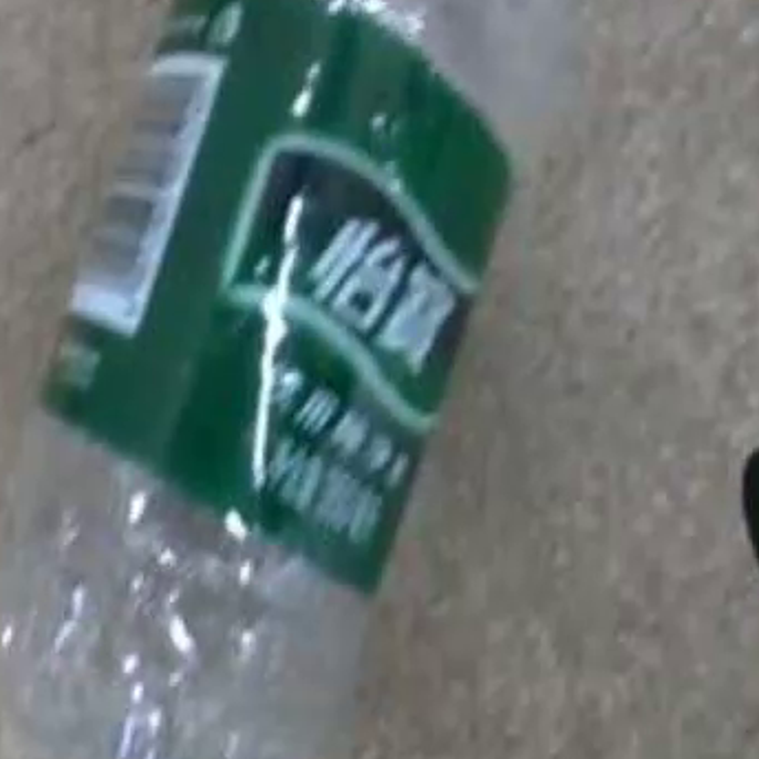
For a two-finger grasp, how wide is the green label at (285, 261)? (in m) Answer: 0.056
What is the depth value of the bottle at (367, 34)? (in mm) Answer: 152
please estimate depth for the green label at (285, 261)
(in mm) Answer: 150
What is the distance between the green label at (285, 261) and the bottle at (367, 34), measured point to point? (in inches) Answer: 1.1
